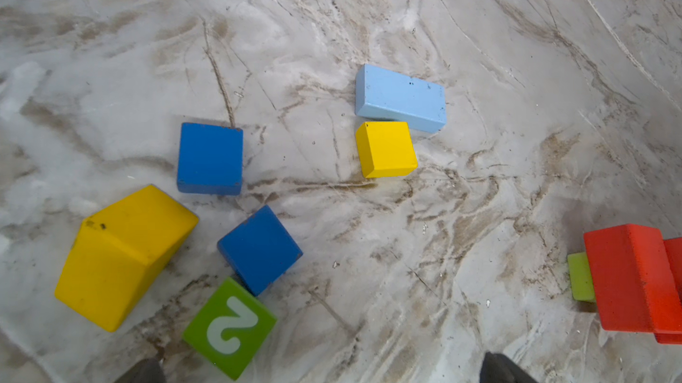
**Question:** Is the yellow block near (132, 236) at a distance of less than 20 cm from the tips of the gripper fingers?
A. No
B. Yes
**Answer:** B. Yes

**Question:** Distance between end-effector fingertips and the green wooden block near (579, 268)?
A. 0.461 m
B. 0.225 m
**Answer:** B. 0.225 m

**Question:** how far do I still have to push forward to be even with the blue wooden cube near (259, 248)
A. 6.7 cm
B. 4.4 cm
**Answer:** A. 6.7 cm

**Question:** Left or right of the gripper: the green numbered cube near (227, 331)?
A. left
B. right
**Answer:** A. left

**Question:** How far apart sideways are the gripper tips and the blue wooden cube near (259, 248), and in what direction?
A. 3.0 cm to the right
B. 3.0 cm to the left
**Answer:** B. 3.0 cm to the left

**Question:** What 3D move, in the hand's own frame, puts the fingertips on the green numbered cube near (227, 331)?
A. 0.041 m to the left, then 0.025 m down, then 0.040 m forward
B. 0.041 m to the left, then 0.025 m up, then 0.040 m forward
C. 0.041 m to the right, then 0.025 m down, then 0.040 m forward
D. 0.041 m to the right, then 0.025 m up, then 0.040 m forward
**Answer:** A. 0.041 m to the left, then 0.025 m down, then 0.040 m forward

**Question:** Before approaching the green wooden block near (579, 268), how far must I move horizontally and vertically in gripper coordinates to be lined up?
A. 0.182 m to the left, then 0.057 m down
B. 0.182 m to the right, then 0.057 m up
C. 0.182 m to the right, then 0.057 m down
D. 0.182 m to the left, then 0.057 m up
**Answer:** C. 0.182 m to the right, then 0.057 m down

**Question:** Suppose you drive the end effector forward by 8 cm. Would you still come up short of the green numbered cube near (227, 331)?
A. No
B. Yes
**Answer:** A. No

